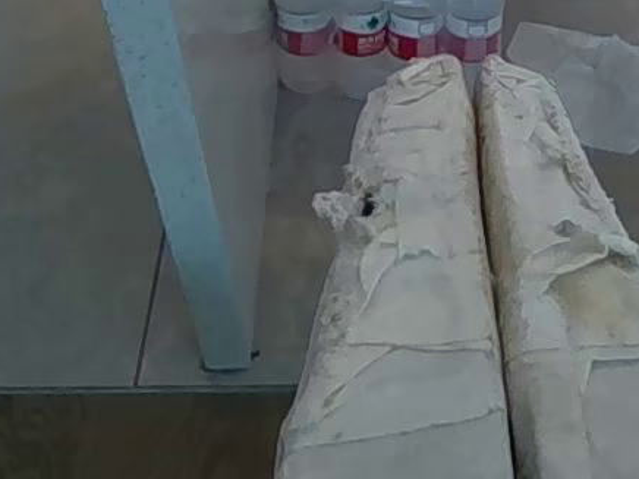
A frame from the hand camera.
Q: Can you tell how far the point at [142, 72] is from the camera (m)? Number only.
A: 0.596
Q: what depth is the point at [41, 6] at
Use m. Number only.
A: 1.243
Q: How far back from the point at [257, 240] is the point at [560, 41] along the optical axis (m)? Number only.
A: 0.225
Q: Tell me the distance from the viewpoint to the point at [40, 63]. Use m. Number only.
A: 1.170
Q: Roughly how far is the point at [142, 72] from the point at [557, 46] in the actual scene (m)? Number only.
A: 0.704
Q: What's the distance from my viewpoint to the point at [18, 136] (m)? Number only.
A: 1.095
